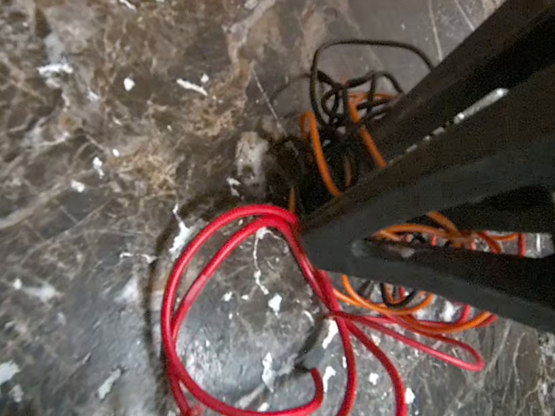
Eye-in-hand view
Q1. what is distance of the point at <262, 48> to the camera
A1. 15.6cm

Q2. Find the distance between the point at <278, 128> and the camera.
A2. 15.5cm

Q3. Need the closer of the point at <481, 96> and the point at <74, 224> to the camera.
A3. The point at <74, 224>

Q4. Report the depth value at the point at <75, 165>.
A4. 10.7cm

